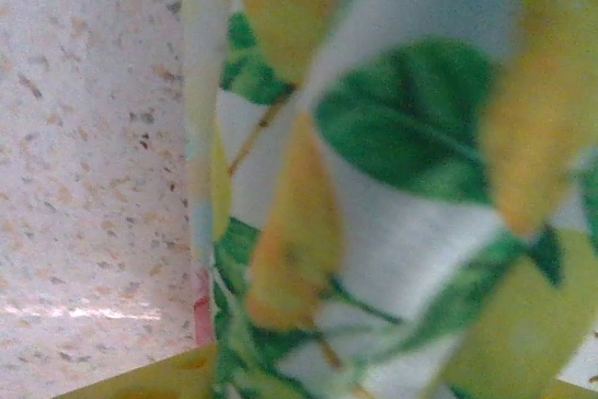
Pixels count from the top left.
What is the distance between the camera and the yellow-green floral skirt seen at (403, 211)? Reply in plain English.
Roughly 5 centimetres from the viewpoint.
